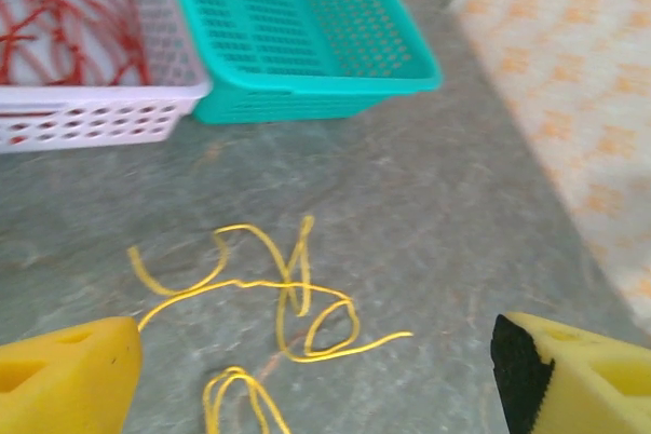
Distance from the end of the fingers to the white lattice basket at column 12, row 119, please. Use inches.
9.4 inches
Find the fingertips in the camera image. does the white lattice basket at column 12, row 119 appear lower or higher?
higher
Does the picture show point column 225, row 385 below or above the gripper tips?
below
